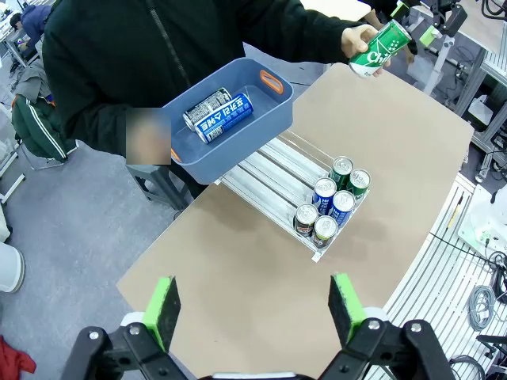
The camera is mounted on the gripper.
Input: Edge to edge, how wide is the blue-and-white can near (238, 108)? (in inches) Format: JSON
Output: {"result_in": 2.0}
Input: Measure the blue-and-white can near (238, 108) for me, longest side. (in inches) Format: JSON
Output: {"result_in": 5.3}
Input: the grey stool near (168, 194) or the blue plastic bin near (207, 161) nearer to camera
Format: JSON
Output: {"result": "blue plastic bin"}
